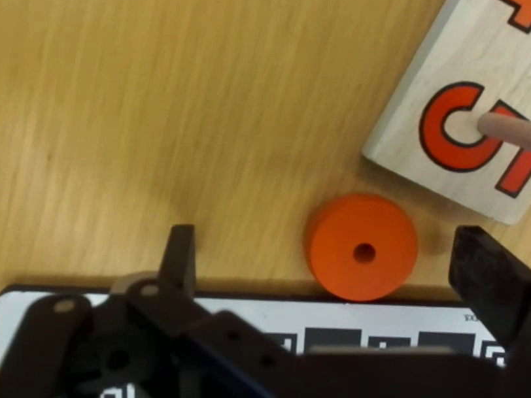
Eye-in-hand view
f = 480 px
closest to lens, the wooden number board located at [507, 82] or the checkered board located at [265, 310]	The wooden number board.
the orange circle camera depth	6.1 inches.
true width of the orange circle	1.5 inches.
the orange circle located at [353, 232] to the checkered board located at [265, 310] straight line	1.7 inches.
